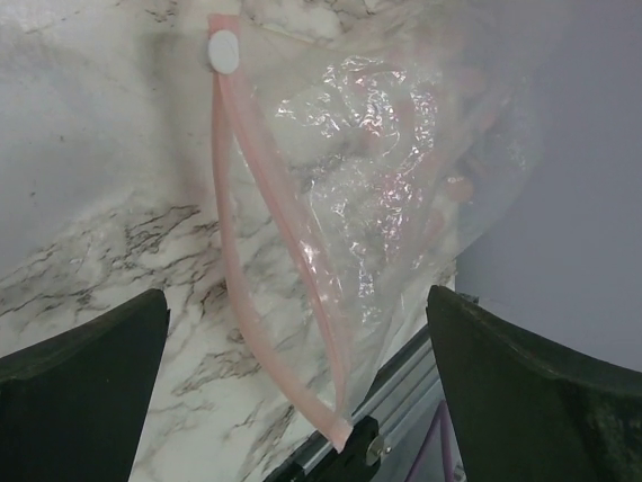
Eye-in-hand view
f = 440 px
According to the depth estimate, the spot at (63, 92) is 16.5 centimetres from the camera.
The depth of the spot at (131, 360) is 11.9 centimetres.
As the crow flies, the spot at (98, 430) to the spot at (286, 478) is 26.9 centimetres.
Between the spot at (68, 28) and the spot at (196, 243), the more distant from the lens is the spot at (196, 243).
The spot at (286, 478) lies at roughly 33.2 centimetres from the camera.
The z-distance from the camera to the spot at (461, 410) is 11.9 centimetres.
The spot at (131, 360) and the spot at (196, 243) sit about 11.2 centimetres from each other.
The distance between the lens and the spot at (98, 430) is 10.1 centimetres.
